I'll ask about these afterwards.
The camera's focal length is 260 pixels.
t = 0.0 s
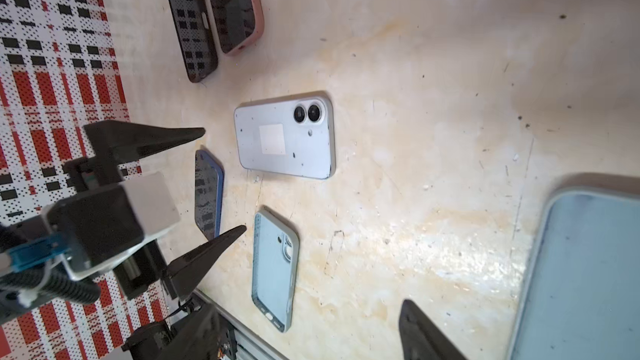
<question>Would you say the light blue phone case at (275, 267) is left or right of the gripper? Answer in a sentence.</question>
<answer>To center on the light blue phone case at (275, 267), the arm must translate left.</answer>
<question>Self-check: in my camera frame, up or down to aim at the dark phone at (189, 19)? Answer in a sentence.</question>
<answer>In the wrist camera image, pointing straight at the dark phone at (189, 19) requires the gripper to move up.</answer>
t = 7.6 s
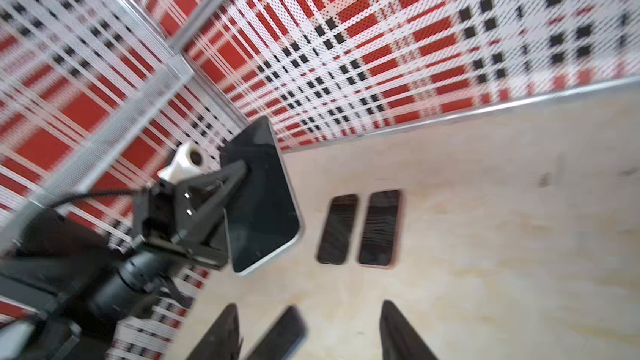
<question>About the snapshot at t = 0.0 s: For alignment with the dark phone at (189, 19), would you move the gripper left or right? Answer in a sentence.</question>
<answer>Measured against the claw, the dark phone at (189, 19) lies left.</answer>
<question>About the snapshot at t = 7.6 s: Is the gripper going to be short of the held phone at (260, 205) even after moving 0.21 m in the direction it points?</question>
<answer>no</answer>
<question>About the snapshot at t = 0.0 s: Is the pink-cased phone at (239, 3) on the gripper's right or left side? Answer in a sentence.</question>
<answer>Compared with the jaws, the pink-cased phone at (239, 3) is off to the left.</answer>
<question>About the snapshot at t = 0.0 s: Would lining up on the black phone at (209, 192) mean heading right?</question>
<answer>no</answer>
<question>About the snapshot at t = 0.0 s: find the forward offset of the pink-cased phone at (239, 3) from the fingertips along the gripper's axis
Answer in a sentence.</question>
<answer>The fingertips would draw even with the pink-cased phone at (239, 3) after a forward move of 0.247 m.</answer>
